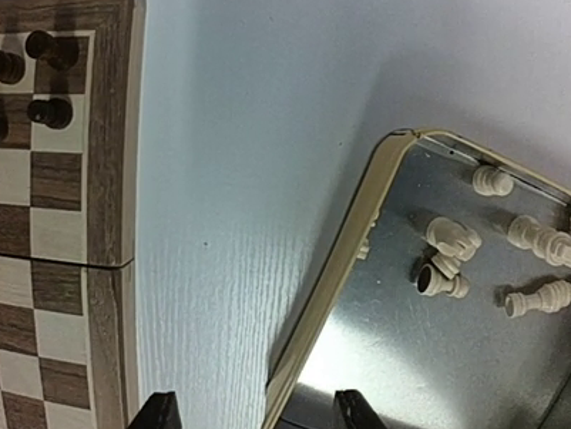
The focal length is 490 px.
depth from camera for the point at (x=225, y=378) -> 10.8 in
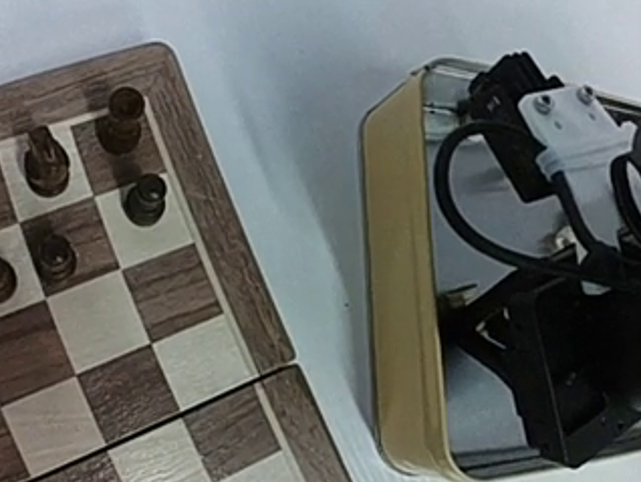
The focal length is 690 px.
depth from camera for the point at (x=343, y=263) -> 12.4 in
